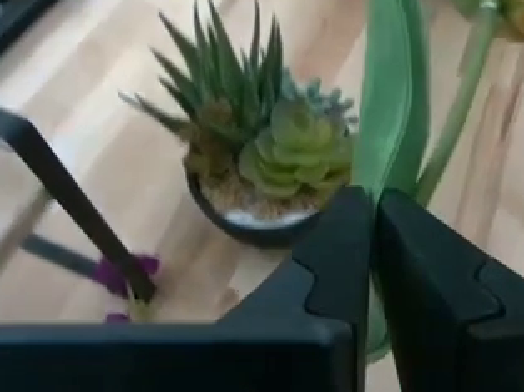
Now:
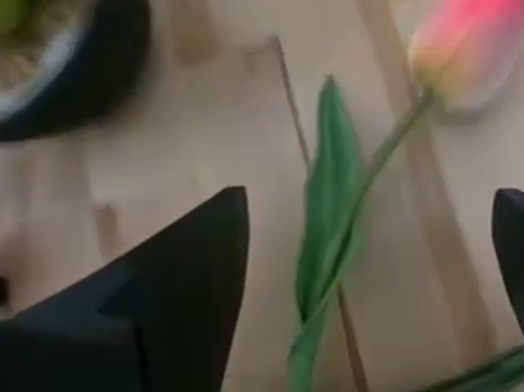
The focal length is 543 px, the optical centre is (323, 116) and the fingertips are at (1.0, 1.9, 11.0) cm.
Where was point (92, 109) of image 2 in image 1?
[272, 245]
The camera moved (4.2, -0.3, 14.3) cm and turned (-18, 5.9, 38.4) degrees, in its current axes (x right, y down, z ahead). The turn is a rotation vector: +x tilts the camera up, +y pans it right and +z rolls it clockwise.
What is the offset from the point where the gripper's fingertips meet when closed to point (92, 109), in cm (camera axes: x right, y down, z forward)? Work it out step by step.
Match in image 1: (272, 245)
Lens distortion: small
Without the rotation = (272, 245) rotated by (18, -5.9, -38.4) degrees = (256, 106)
Disparity in x = 256 - 92 = 164 px
Pixels from centre = 256 - 323 = -67 px
Depth = (focal length * move right - pixels from centre * move ahead) / disparity = (543 * 4.2 - (-67) * 14.3) / 164 = (2280.6 - (-958.1)) / 164 = 3238.7 / 164 = 19.7 cm
Right of the camera = (x - centre x) * depth / focal length = (92 - 323) * 19.7 / 543 = -8.4 cm
Down from the camera = (y - centre y) * depth / focal length = (109 - 116) * 19.7 / 543 = -0.3 cm
Offset = (right, down, depth) - fingertips = (-8.4, -0.3, 19.7) - (1.0, 1.9, 11.0) = (-9.4, -2.2, 8.7) cm
Between the fingers? no
